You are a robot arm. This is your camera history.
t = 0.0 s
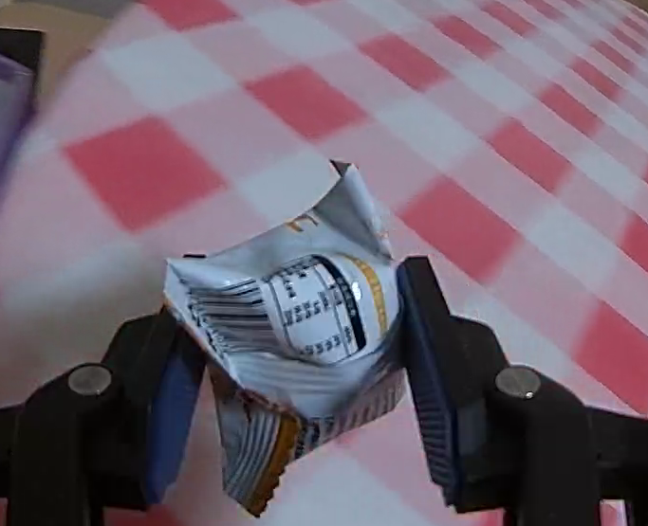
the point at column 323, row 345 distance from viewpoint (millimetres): 100
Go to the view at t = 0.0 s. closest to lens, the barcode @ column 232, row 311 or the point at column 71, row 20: barcode @ column 232, row 311
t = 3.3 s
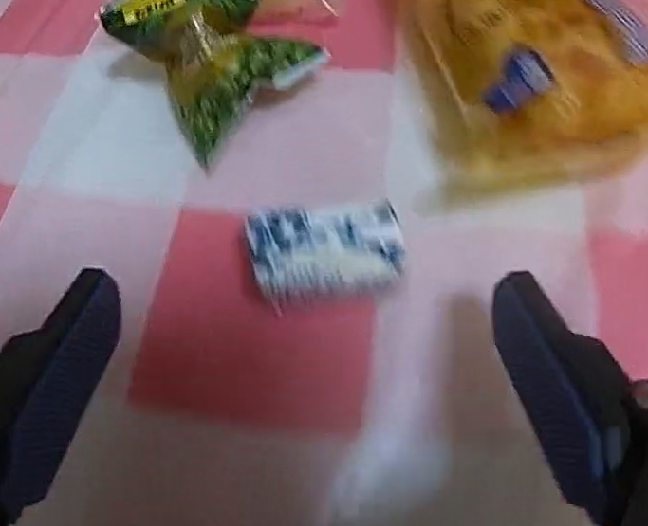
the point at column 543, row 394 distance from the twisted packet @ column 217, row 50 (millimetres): 122
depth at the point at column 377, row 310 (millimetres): 138
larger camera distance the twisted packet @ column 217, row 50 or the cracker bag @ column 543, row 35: twisted packet
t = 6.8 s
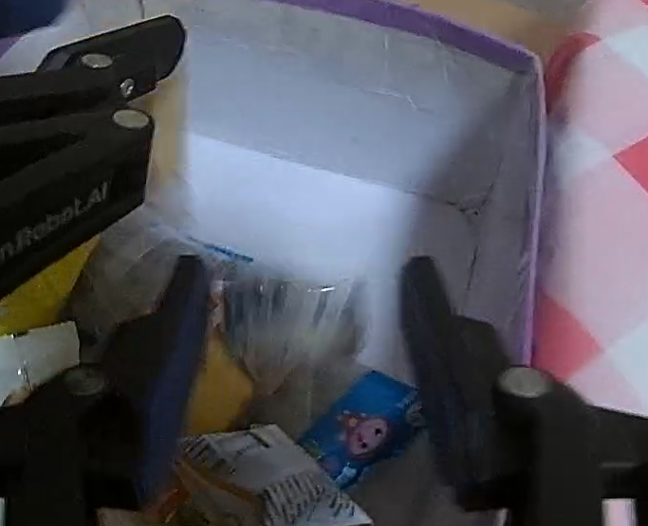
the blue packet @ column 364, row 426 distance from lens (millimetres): 218
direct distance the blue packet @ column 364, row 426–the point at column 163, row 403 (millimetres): 145
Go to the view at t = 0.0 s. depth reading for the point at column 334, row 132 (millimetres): 297
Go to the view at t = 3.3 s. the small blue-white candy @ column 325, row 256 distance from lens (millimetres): 129
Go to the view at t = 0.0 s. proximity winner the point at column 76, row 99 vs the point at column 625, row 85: point at column 76, row 99
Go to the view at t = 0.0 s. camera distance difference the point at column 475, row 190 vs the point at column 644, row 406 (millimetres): 64
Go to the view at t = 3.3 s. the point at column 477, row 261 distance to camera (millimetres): 143
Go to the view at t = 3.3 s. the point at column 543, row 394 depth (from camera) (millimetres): 93
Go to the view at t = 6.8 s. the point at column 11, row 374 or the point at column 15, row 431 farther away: point at column 11, row 374
